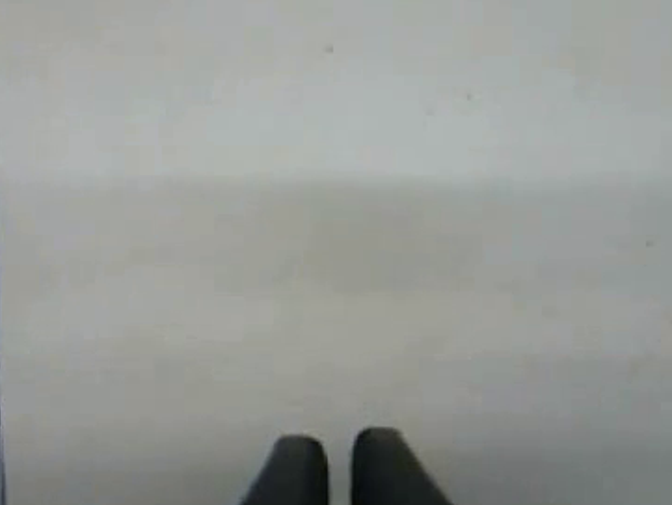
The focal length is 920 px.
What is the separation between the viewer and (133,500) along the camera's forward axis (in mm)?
228

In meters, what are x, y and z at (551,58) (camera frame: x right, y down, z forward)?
(0.050, -0.045, 0.218)

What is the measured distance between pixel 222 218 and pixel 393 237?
0.042 m

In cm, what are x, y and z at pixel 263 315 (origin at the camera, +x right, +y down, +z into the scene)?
(-1.8, 1.6, 22.4)

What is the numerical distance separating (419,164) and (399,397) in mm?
57

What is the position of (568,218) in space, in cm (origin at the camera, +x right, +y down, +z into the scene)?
(5.5, -0.8, 22.0)

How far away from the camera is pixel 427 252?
22.2 centimetres

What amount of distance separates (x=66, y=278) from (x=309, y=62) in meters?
0.080

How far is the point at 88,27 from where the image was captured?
0.721ft

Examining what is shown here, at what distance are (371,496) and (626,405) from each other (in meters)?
0.144

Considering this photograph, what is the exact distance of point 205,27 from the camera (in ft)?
0.719

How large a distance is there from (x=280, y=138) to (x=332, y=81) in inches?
0.72

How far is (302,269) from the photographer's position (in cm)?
22.3

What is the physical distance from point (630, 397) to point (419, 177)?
7.3 centimetres

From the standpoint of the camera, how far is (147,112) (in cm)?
22.1

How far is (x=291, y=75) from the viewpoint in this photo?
219 mm

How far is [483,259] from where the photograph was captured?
0.727 ft

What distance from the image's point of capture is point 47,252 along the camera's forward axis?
22.4cm

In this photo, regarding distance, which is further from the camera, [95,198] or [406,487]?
[95,198]
